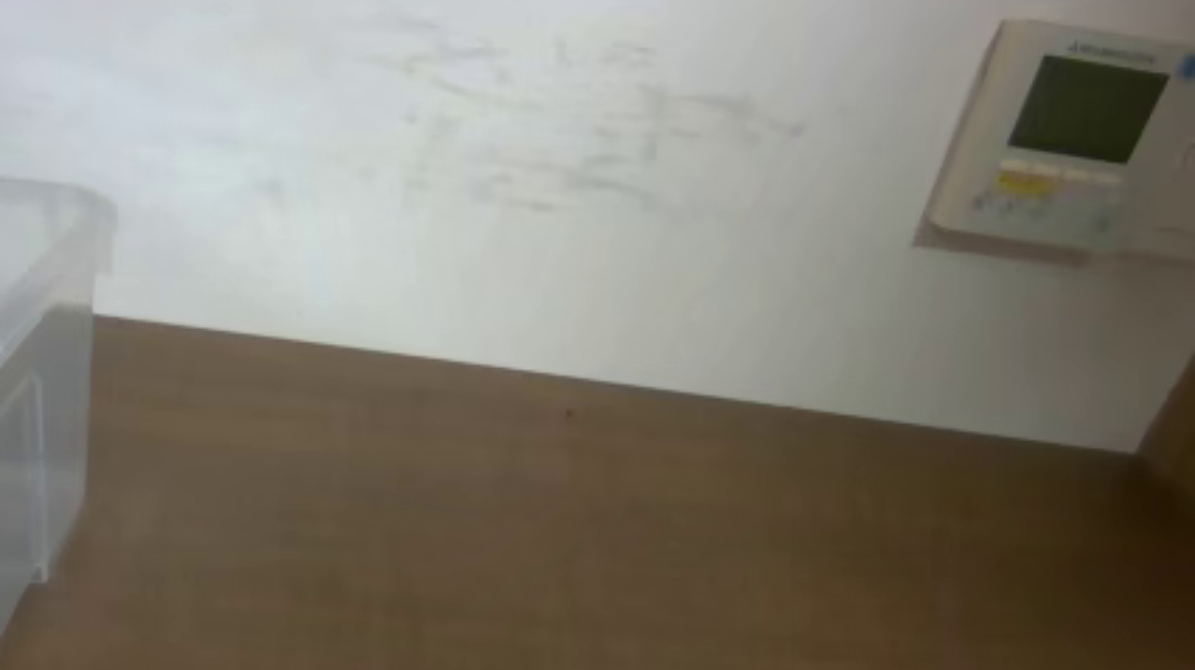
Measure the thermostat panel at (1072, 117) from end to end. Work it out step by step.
Real size ≈ 12.4 cm
Opposite edges: (1052, 244), (1087, 31)
Size in the image = √((1087 − 1052)² + (244 − 31)²) = 216 px
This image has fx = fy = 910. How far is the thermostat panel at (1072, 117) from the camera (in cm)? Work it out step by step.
Depth = focal length × real size / size in the image = 910 × 12.4 / 216 = 52.2 cm
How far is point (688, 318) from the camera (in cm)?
60.9
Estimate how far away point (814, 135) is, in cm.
55.1
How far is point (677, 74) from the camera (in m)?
0.534
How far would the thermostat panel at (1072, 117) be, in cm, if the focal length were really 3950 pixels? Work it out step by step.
Depth = focal length × real size / size in the image = 3950 × 12.4 / 216 = 226.8 cm
